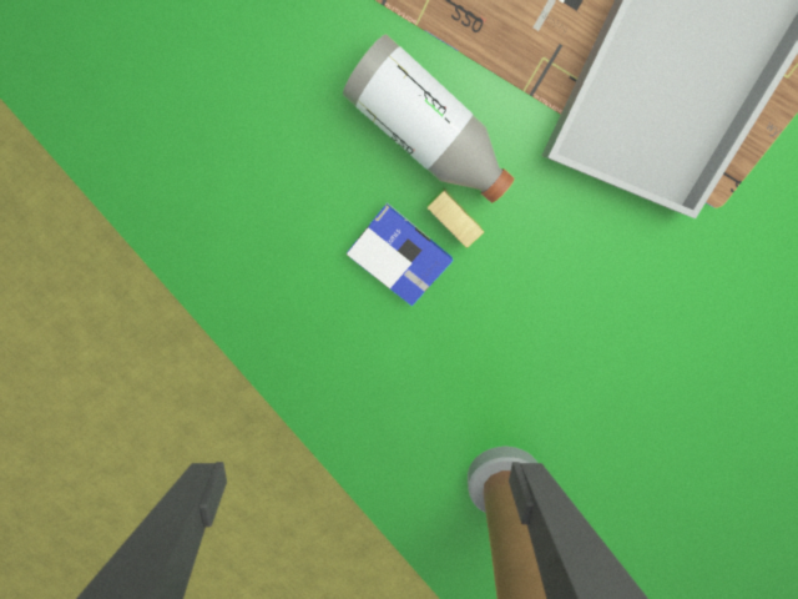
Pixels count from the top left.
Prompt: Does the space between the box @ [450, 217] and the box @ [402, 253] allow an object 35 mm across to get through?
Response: Nope

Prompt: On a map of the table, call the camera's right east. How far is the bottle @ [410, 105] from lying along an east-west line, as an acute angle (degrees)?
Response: 40°

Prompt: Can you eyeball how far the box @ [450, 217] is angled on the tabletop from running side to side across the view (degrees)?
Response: 45°

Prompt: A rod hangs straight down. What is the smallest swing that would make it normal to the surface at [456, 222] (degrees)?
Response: 0°

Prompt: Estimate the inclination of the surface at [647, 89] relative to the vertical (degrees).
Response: 90°

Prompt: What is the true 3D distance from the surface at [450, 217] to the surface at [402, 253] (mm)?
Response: 62 mm

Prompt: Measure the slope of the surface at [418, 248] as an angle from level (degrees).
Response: 0°

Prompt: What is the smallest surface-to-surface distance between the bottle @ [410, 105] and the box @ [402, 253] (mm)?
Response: 53 mm

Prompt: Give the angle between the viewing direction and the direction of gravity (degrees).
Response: 20°

